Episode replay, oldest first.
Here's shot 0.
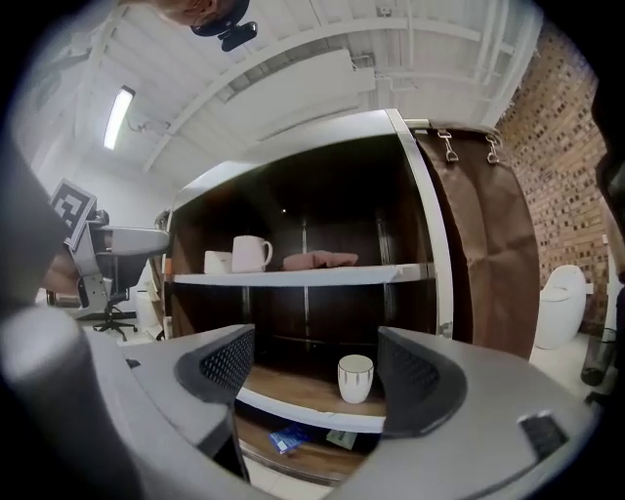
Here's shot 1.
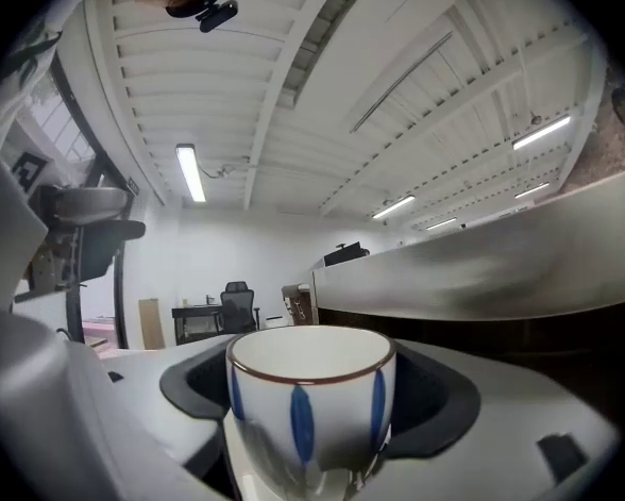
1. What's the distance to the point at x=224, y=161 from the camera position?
80.6 inches
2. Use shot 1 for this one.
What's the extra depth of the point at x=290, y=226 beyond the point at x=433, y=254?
141.3 inches
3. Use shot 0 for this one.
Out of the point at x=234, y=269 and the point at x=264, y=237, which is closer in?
the point at x=234, y=269
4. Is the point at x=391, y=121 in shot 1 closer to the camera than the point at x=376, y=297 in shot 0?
no
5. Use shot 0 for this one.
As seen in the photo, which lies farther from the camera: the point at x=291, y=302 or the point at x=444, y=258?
the point at x=291, y=302
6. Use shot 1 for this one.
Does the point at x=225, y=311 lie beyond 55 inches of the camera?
yes
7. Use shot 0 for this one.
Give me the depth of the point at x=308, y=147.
9.8 inches
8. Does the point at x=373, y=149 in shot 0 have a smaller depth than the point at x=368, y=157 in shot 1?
yes
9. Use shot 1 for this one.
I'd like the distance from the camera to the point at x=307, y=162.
95.4 inches
